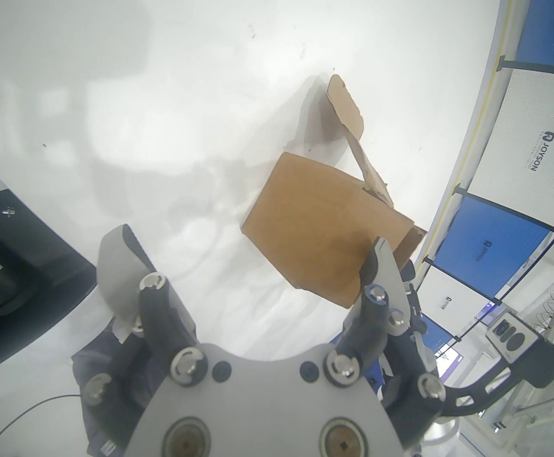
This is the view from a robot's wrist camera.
<question>What's the camera depth reading for the brown carton at pixel (324, 224) (m)? Digits only.</question>
<answer>0.146</answer>
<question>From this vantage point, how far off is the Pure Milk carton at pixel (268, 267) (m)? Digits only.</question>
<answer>Not in view.</answer>
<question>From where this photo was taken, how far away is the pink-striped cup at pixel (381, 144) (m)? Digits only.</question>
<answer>No pink-striped cup in this image.</answer>
